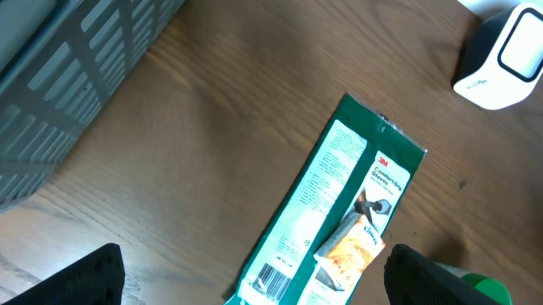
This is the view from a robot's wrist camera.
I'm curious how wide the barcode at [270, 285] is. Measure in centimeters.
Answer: 3.7cm
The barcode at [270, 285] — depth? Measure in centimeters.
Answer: 36.0cm
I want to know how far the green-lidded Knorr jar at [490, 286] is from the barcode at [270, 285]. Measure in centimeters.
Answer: 24.6cm
